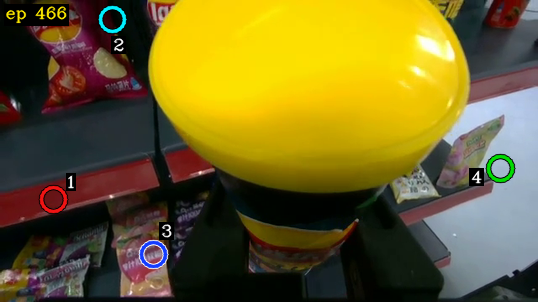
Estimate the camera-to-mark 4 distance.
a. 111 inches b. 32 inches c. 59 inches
c
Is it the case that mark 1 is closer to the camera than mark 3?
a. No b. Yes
b
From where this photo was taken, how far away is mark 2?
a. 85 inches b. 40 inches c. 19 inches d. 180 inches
c
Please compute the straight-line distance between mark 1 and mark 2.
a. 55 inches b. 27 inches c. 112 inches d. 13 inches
d
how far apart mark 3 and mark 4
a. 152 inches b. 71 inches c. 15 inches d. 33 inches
b
